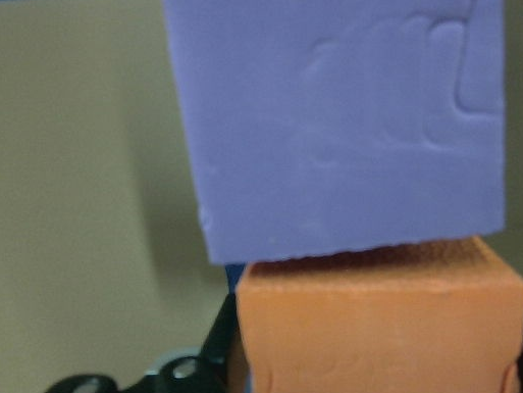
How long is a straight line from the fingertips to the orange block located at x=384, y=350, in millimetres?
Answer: 61mm
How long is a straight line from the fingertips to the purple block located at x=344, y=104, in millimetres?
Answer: 99mm
